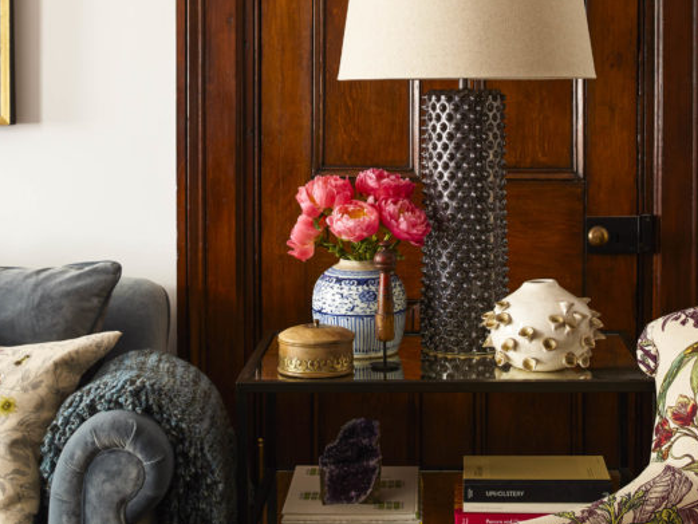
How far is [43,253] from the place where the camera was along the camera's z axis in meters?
2.69

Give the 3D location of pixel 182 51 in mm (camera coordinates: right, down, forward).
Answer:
(-369, -467, 2598)

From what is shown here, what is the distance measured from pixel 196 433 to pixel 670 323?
0.84m

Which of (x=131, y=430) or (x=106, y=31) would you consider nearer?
(x=131, y=430)

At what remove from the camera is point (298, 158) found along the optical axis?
2.64 metres

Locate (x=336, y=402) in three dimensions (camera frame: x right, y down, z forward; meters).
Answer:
(-0.03, 0.32, 2.70)

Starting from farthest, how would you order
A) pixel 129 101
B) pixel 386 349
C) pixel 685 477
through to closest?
pixel 129 101 > pixel 386 349 > pixel 685 477

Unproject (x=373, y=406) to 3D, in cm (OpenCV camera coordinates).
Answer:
(6, 33, 269)

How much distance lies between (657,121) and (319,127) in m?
0.75

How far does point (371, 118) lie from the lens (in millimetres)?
2625

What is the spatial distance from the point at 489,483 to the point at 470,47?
0.81 metres

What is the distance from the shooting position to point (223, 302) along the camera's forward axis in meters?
2.65

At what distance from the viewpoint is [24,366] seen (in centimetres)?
210

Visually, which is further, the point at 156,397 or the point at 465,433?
the point at 465,433

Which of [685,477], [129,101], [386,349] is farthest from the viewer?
[129,101]

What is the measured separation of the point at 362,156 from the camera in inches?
104

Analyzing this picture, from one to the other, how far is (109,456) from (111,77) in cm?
102

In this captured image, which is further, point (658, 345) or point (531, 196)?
point (531, 196)

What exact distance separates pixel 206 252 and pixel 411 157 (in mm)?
509

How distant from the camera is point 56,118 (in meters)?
2.66

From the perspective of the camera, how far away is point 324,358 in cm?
212

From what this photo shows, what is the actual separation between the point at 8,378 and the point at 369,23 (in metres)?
0.90

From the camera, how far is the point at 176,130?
2.63m
